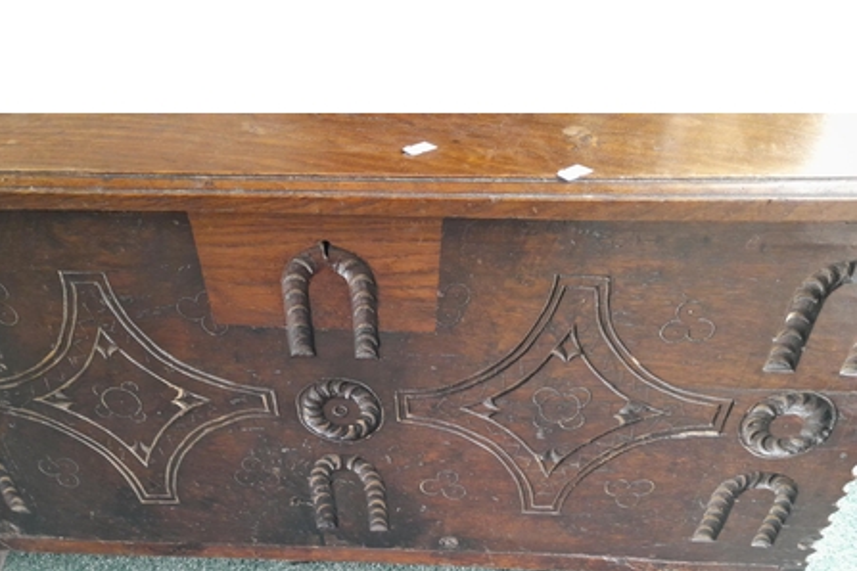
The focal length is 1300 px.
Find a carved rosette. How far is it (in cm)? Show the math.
Pixel: (788, 405)
Opposite edges: (741, 437), (836, 411)
Span in pixels = √((836 - 741)² + (437 - 411)²) = 98 px
Actual span ≈ 11.0 cm
Distance = focal length × actual span / span in pixels = 1300 × 11.0 / 98 = 145.9 cm
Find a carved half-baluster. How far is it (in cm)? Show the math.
Pixel: (303, 303)
Opposite edges: (298, 255), (374, 357)
Span in pixels = √((374 - 298)² + (357 - 255)²) = 127 px
Actual span ≈ 13.4 cm
Distance = focal length × actual span / span in pixels = 1300 × 13.4 / 127 = 137.2 cm
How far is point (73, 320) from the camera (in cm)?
142.0
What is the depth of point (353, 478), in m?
1.55
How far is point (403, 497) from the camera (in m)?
1.57
